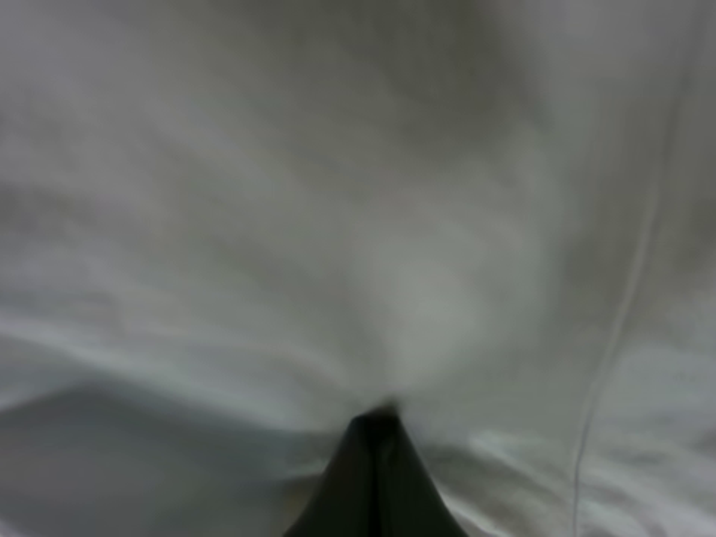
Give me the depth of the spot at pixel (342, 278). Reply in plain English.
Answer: About 0.080 m.
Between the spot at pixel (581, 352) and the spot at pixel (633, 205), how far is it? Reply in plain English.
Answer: Just about 0.029 m.
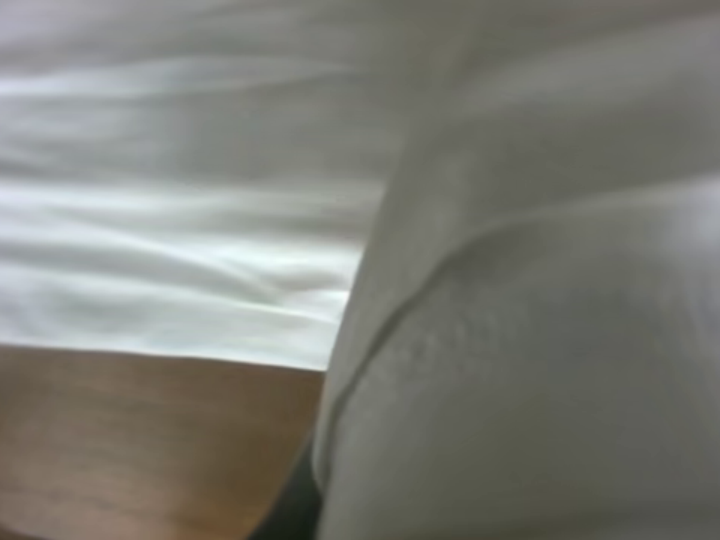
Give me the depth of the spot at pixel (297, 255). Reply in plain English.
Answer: About 0.200 m.
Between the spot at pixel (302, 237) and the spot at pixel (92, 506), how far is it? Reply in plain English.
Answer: Just about 0.215 m.
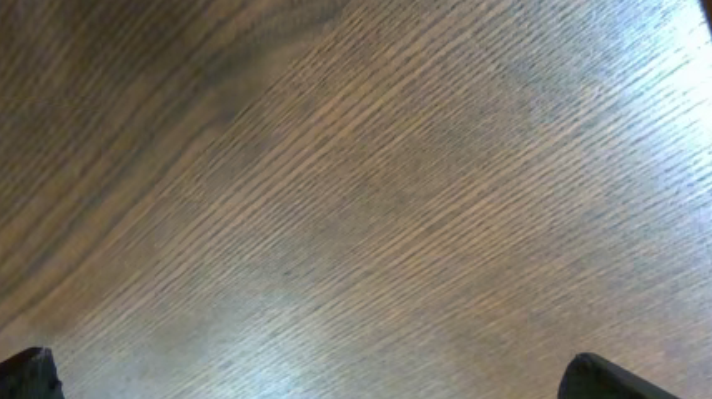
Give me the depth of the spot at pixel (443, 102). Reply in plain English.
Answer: About 0.159 m.
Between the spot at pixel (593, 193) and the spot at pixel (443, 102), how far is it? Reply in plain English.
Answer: Just about 0.058 m.
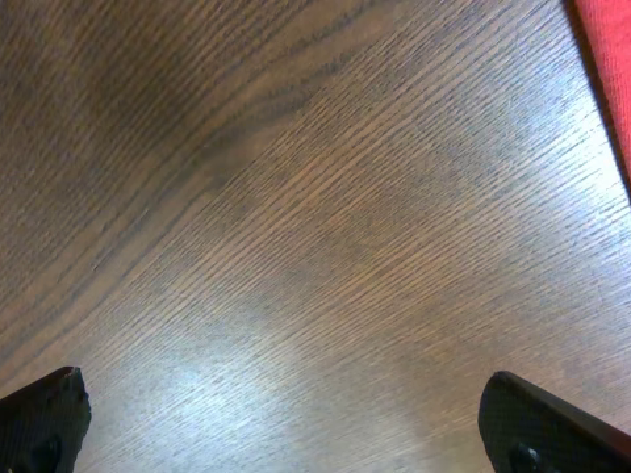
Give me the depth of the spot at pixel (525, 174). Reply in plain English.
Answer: About 0.159 m.
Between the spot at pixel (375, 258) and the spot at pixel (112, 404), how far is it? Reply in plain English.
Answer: Just about 0.171 m.
